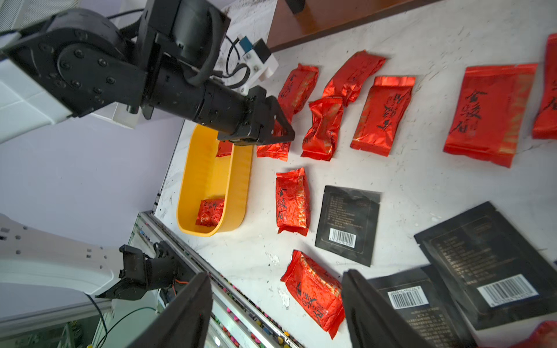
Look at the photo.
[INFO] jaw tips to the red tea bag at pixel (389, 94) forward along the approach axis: 224 mm
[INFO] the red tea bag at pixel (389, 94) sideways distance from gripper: Right by 157 mm
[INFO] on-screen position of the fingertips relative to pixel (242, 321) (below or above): Above
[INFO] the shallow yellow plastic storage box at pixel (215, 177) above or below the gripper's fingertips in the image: Above
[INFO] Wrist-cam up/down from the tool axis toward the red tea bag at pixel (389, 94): Up
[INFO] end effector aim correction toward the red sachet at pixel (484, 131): Right by 220 mm, then up by 30 mm
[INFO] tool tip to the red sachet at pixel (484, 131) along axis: 141 mm
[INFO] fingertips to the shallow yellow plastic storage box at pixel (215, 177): 416 mm
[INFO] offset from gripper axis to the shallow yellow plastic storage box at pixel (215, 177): Left by 150 mm, then down by 142 mm
